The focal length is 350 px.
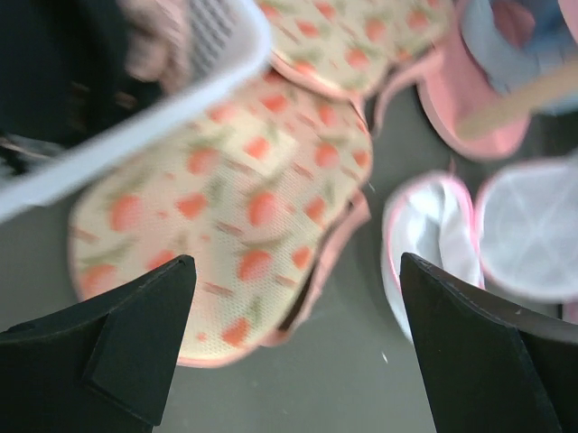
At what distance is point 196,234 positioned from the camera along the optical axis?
27.9 cm

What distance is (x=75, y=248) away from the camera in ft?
0.852

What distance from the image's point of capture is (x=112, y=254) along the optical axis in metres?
0.262

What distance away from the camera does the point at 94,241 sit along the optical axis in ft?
0.859

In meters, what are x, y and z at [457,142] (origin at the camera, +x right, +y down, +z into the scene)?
(0.204, -0.092, 0.436)

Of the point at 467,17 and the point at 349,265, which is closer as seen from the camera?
the point at 349,265

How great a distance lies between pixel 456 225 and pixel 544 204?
135mm

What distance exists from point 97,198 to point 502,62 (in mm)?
480

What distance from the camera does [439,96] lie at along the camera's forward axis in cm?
43.5

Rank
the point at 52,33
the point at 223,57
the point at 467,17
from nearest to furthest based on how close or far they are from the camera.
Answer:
the point at 52,33, the point at 223,57, the point at 467,17

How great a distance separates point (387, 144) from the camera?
425 mm

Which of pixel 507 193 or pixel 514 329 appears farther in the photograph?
pixel 507 193

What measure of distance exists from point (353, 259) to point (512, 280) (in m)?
0.196

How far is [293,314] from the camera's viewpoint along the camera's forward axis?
33.7 centimetres

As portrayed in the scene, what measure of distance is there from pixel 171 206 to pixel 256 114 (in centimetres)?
11.1

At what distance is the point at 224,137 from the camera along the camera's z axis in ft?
0.985

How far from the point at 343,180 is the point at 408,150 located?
0.472 ft

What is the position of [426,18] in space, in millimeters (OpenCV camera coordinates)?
(161, -240, 421)

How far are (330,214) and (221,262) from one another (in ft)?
0.359

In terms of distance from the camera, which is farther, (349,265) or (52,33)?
(349,265)

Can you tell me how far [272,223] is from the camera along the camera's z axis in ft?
0.970

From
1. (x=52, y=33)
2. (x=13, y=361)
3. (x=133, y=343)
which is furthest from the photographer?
(x=52, y=33)

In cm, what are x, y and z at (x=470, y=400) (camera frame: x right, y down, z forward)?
(4.4, 4.6, 8.7)
